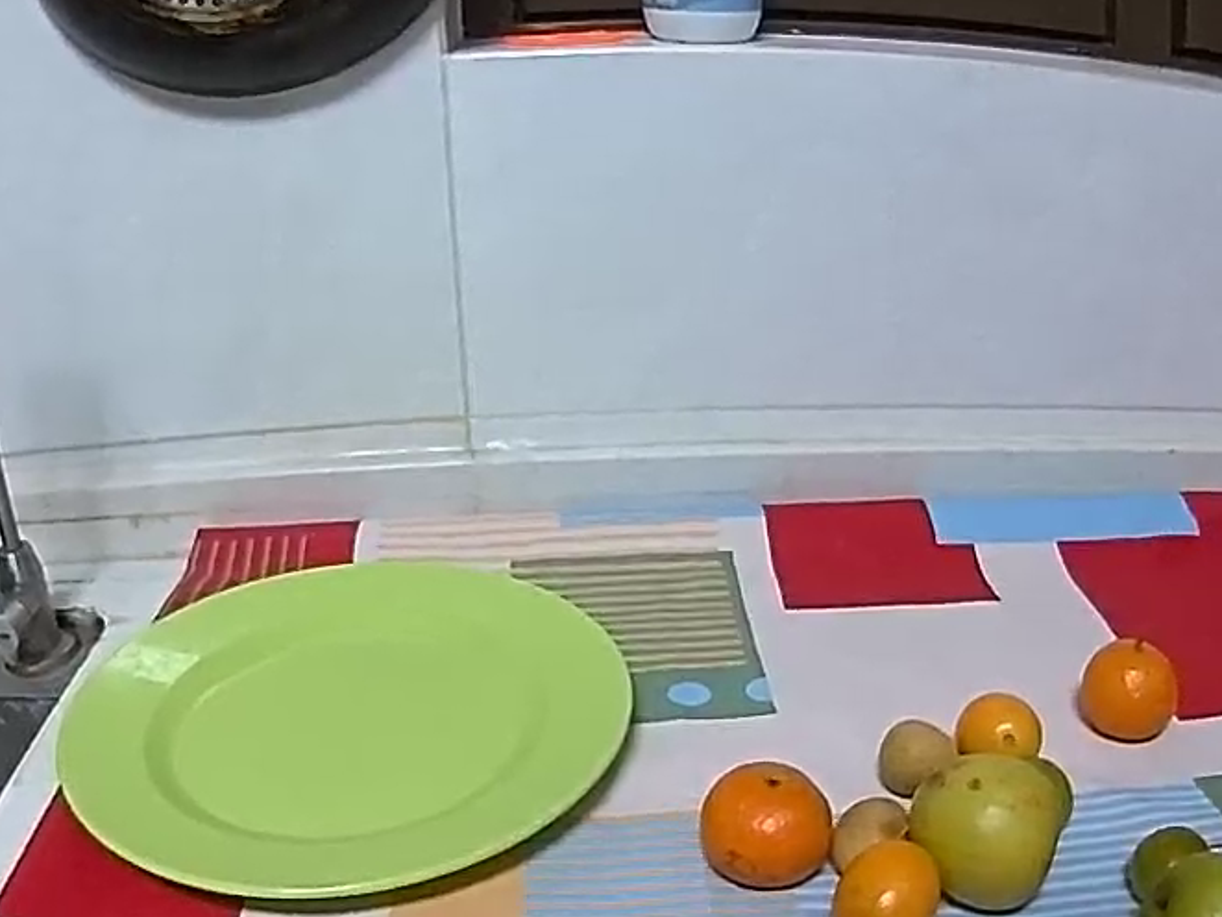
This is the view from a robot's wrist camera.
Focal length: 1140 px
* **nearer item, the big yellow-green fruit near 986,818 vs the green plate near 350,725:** big yellow-green fruit
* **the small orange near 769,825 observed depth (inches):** 13
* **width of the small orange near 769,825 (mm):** 41
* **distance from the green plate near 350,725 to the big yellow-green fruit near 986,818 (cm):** 24
